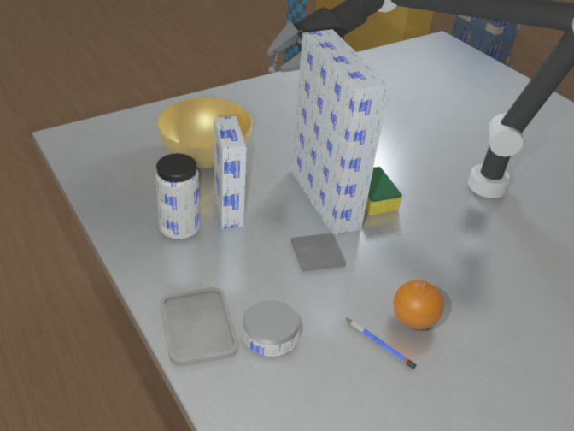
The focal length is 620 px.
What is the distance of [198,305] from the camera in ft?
3.144

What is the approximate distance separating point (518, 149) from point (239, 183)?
51.3 centimetres

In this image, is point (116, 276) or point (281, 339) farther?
point (116, 276)

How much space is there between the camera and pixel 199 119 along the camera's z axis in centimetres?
130.3

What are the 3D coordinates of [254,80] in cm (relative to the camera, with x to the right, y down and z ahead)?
(-8.1, -33.1, 152.5)

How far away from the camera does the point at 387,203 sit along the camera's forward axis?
3.783ft

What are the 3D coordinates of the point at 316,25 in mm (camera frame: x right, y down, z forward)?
(55, -354, 1162)

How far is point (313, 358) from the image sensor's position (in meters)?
0.903

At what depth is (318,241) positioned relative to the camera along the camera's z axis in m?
1.084

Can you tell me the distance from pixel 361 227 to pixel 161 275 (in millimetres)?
372

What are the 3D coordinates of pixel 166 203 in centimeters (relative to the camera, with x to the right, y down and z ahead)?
(-20.0, -1.9, 102.0)

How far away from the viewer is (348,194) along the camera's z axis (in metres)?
1.057

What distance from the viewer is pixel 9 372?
172.0 cm

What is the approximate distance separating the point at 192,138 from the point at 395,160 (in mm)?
425

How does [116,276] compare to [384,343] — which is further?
[116,276]

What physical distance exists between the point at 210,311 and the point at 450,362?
36.2 cm

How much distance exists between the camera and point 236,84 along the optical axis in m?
1.507

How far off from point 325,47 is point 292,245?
1.107 ft

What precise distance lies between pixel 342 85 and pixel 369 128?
80mm

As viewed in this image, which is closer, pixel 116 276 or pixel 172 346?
pixel 172 346

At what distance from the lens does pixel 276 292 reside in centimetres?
99.6
